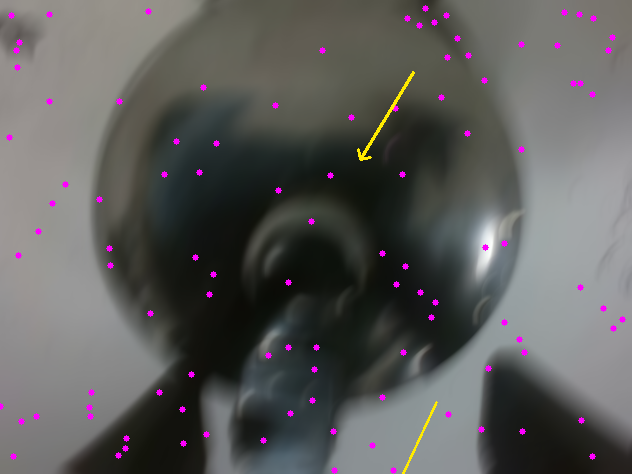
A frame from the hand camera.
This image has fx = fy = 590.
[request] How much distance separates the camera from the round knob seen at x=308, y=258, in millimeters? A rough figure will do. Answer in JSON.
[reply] {"value_mm": 86}
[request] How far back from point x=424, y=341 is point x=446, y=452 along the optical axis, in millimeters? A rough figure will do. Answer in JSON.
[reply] {"value_mm": 120}
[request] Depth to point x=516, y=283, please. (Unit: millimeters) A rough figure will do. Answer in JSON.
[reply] {"value_mm": 199}
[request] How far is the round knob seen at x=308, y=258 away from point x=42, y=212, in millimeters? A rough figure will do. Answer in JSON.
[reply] {"value_mm": 142}
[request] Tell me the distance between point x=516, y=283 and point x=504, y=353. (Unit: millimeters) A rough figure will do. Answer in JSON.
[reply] {"value_mm": 27}
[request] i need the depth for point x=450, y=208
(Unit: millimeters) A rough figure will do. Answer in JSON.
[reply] {"value_mm": 93}
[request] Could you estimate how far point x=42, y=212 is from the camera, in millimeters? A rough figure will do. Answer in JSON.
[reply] {"value_mm": 196}
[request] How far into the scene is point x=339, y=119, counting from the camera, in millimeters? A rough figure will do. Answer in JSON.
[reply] {"value_mm": 90}
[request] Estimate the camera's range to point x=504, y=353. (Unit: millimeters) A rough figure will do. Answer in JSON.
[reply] {"value_mm": 207}
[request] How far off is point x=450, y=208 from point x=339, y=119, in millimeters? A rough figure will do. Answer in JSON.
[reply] {"value_mm": 22}
